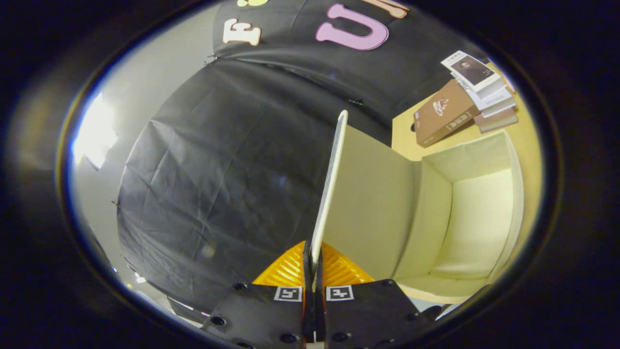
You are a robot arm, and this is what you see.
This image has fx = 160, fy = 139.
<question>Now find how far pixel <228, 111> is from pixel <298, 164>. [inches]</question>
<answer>19.2</answer>
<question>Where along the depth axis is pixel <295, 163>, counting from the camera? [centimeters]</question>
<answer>69.2</answer>
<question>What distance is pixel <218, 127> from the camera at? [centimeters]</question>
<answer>63.3</answer>
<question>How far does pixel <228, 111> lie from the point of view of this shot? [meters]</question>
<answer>0.653</answer>
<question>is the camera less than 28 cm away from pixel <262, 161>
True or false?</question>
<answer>false</answer>
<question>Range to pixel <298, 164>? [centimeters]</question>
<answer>69.4</answer>
